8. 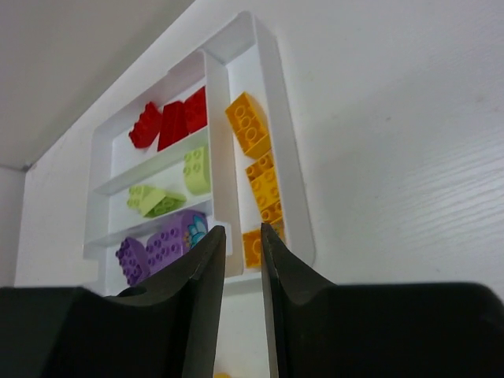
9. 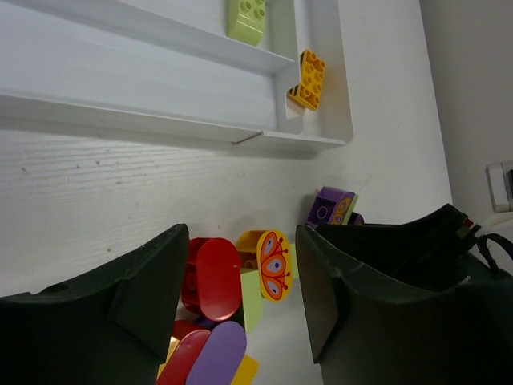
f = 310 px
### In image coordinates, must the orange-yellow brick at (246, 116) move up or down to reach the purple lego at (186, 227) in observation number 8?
down

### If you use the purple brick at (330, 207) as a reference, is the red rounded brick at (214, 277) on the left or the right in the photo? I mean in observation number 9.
left

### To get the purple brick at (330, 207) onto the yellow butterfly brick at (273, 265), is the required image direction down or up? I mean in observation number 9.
down

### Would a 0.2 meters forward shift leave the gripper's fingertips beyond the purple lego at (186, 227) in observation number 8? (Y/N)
Y

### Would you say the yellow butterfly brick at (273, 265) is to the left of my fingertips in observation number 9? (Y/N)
N

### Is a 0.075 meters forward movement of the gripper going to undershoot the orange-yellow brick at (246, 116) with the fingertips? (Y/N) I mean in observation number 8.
Y

